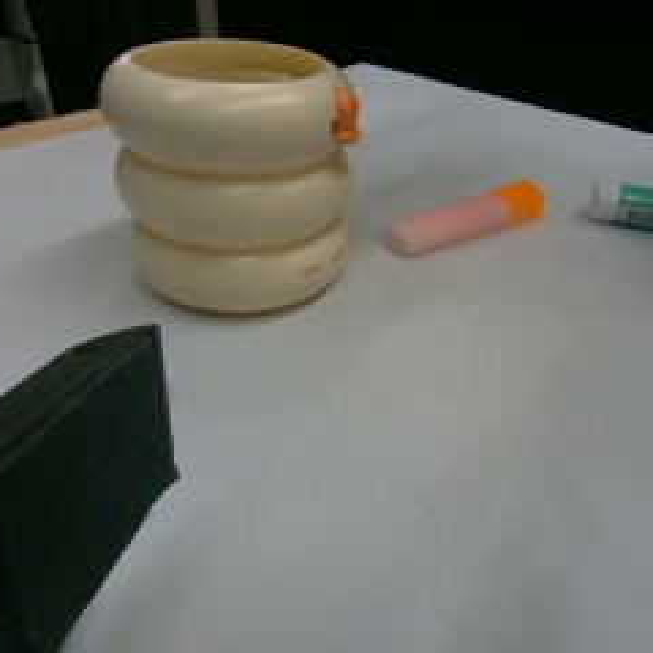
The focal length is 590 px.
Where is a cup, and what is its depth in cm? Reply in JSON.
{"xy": [227, 170], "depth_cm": 22.3}
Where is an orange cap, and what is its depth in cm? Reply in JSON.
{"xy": [518, 199], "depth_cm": 36.8}
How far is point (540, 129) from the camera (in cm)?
53.7
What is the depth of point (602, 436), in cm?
22.7
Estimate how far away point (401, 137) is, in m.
0.484
